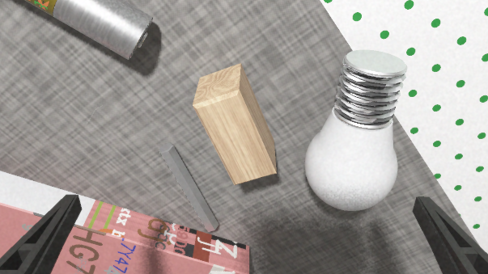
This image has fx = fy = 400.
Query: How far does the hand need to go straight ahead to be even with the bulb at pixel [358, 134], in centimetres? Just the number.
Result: 4.4
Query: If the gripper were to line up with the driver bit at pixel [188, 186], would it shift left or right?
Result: left
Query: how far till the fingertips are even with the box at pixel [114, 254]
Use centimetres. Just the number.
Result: 6.0
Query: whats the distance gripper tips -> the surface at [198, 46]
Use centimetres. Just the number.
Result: 8.5
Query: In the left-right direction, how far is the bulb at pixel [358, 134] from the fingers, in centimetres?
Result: right by 4.6
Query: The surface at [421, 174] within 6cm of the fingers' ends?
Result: no
